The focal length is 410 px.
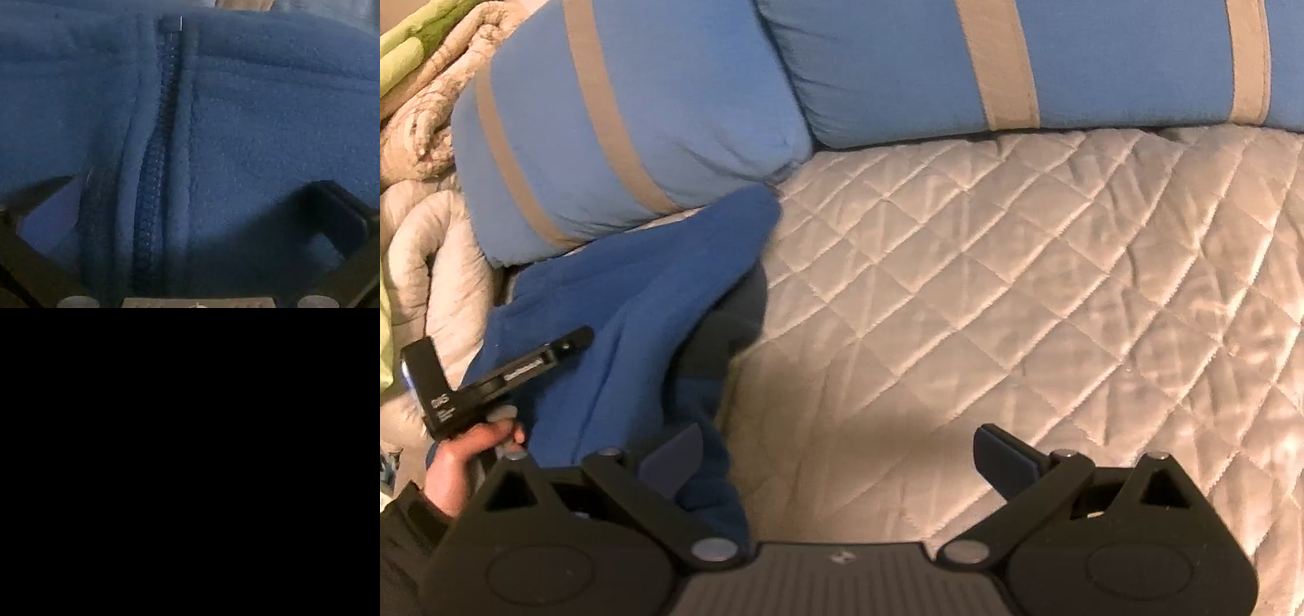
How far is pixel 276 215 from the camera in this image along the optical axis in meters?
0.13

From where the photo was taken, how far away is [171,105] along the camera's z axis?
0.14 metres

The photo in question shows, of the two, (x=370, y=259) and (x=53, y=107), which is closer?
(x=370, y=259)

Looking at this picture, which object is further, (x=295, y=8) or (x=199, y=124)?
(x=295, y=8)

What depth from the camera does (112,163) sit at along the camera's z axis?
0.13m

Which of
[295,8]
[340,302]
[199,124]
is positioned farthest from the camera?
[295,8]

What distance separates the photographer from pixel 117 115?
0.445 ft

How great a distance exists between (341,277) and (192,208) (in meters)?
0.06

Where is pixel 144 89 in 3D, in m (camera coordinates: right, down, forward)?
(-0.016, -0.022, 0.139)

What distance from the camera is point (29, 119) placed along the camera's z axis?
0.13 meters

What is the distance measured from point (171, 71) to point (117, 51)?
22 mm

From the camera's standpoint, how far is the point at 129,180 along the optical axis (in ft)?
0.41

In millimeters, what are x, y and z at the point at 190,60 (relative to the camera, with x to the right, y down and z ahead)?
(0, -34, 146)

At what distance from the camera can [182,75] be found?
14.2cm

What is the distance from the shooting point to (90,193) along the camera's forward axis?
12.5 centimetres

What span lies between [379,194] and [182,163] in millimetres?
71

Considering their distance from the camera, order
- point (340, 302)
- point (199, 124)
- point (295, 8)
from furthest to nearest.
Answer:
point (295, 8) → point (199, 124) → point (340, 302)

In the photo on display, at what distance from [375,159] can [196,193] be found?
0.222ft

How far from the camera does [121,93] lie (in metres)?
0.14

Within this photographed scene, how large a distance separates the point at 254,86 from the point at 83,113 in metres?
0.06

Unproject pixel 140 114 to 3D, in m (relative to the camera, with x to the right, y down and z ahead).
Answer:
(-0.017, -0.013, 0.135)

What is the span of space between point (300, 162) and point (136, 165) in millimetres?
54

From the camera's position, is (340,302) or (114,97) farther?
(114,97)
